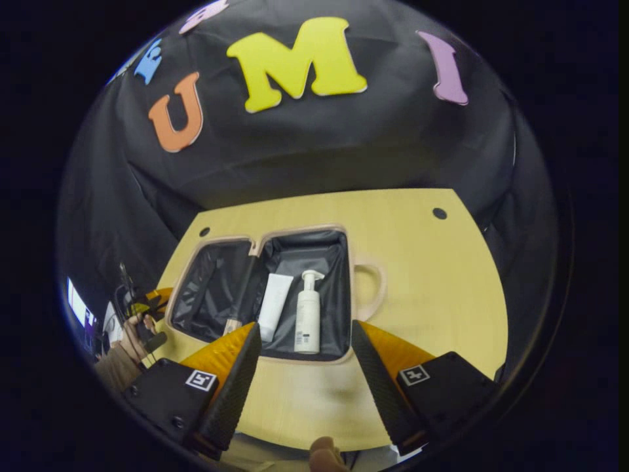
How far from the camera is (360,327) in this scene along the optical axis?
13.8 centimetres

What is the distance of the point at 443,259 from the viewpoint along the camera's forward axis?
0.467 m

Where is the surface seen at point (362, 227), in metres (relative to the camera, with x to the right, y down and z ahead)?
(0.135, -0.031, 0.604)

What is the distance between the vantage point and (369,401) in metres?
0.272

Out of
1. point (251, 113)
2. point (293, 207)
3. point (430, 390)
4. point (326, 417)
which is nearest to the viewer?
point (430, 390)

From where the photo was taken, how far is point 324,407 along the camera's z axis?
280 millimetres

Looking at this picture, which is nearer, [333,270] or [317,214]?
[333,270]

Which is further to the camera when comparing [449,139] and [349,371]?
[449,139]

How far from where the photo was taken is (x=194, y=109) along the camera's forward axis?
512mm

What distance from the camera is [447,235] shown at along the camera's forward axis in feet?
1.688

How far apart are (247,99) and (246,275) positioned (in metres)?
0.589

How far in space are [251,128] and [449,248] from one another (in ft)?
2.298

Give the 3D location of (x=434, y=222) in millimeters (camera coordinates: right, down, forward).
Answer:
(349, -52, 559)

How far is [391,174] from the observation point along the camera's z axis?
70.1cm

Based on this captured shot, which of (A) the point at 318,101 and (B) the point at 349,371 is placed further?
(A) the point at 318,101

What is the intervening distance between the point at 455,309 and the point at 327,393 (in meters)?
0.331

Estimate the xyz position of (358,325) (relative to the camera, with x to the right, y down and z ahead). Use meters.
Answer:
(0.033, 0.073, 0.142)

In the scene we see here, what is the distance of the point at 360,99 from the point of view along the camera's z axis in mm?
501

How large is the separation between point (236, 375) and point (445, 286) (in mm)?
480

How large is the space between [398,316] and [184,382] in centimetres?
42.9

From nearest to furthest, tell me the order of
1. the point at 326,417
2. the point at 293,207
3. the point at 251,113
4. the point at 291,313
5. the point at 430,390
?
the point at 430,390
the point at 326,417
the point at 291,313
the point at 251,113
the point at 293,207

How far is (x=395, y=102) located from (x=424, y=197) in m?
0.358

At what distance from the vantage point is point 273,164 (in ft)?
2.303
